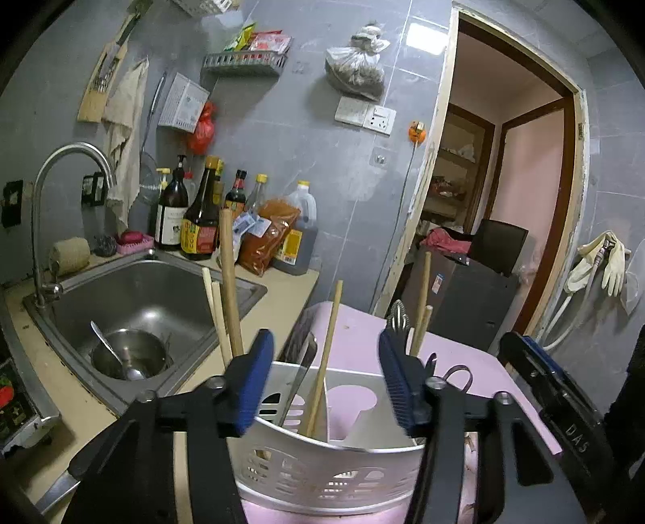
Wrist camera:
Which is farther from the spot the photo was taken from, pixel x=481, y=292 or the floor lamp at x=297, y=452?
can't see any floor lamp

